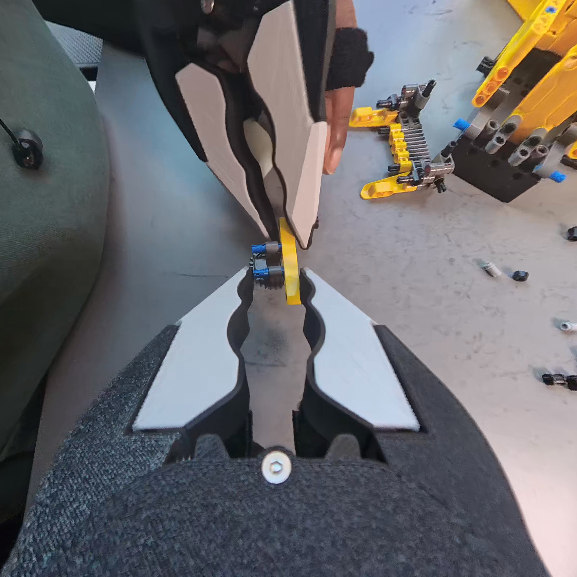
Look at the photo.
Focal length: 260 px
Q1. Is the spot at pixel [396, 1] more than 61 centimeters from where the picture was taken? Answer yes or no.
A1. No.

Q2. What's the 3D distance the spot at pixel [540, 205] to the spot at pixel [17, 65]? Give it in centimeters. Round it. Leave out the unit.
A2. 34

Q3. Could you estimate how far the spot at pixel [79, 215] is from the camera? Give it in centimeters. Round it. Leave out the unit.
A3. 14

